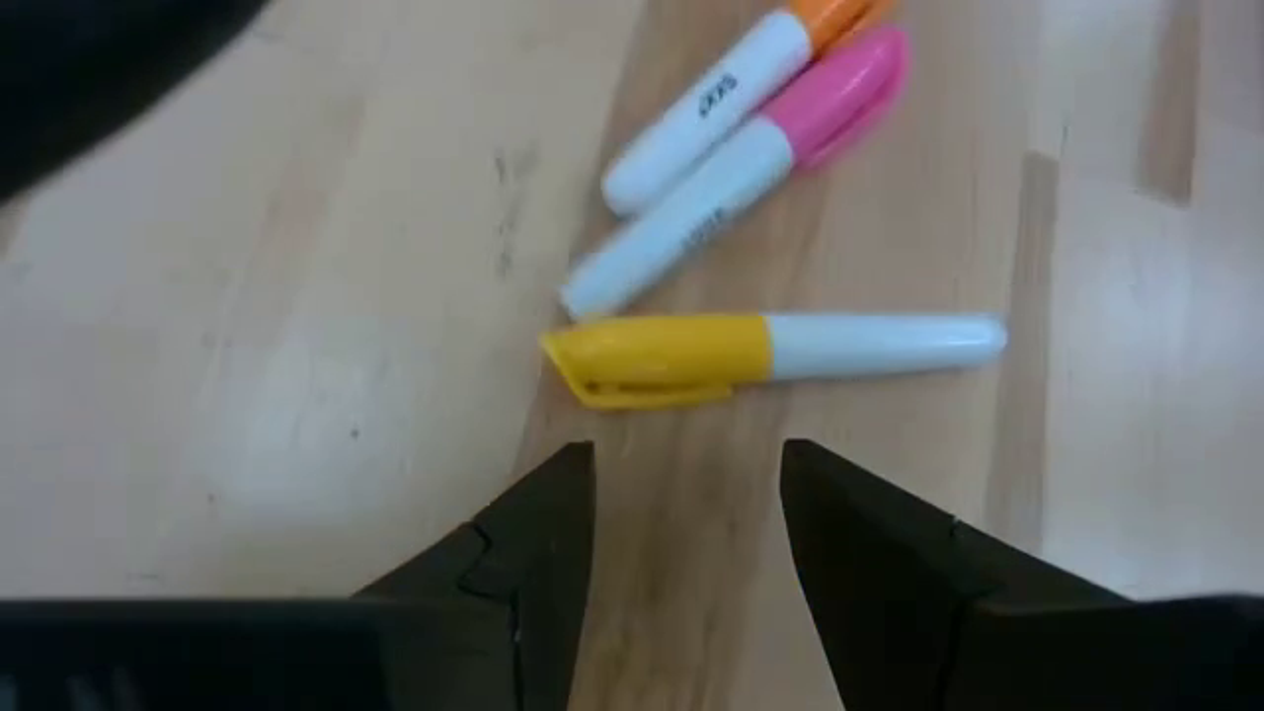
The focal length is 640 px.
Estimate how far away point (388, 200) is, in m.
0.113
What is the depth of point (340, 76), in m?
0.115
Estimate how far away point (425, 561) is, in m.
0.065
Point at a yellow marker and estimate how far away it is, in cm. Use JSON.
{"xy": [656, 362], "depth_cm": 10.8}
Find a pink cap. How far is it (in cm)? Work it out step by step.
Position in the image: (826, 109)
Endpoints: (823, 60), (872, 127)
Size in pixels = sqrt((872 - 823)^2 + (127 - 60)^2) = 83 px
True size: about 1.7 cm
Depth = focal length * true size / size in pixels = 640 * 1.7 / 83 = 13.1 cm
